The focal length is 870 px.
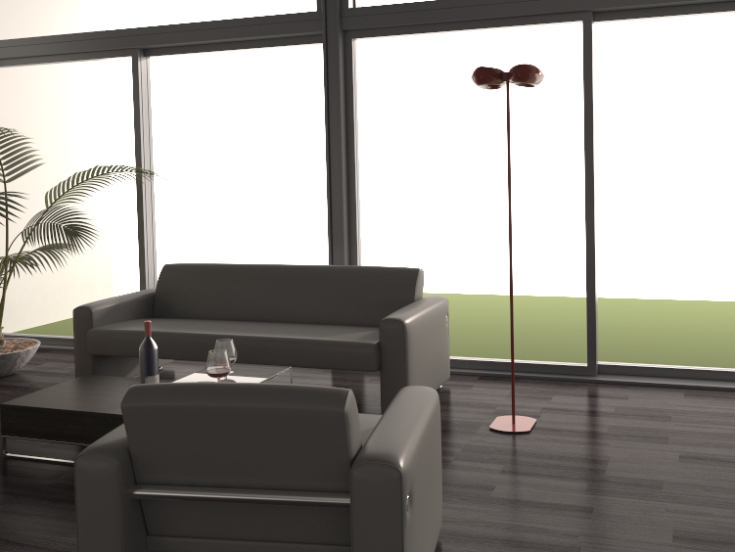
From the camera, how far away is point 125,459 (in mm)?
2503

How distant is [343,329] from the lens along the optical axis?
16.1ft

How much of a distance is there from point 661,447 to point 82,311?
3295 mm

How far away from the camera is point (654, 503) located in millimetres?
3377

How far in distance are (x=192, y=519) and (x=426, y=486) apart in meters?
0.69

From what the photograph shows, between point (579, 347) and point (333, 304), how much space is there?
1.99m

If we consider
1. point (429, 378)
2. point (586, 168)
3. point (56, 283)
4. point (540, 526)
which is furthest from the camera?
point (56, 283)

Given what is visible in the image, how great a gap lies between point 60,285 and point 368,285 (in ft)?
12.9

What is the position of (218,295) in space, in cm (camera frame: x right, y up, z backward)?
(-94, -12, -555)

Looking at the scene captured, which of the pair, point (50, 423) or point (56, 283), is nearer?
point (50, 423)

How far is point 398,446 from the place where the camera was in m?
2.43

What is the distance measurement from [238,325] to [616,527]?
2614mm

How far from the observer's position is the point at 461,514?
3338 millimetres

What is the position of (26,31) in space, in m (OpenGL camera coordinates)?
(-2.95, 2.11, -7.44)

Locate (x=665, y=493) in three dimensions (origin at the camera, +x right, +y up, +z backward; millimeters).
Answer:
(1174, -855, -3470)

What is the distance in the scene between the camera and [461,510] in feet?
11.1

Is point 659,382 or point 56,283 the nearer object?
point 659,382

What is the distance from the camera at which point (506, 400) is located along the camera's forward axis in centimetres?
488

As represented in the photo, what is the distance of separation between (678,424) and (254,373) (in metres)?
2.11

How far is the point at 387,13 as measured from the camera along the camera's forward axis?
214 inches

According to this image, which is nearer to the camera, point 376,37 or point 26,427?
point 26,427

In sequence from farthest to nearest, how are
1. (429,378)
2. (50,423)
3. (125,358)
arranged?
1. (125,358)
2. (429,378)
3. (50,423)

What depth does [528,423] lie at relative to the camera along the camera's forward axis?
442 cm
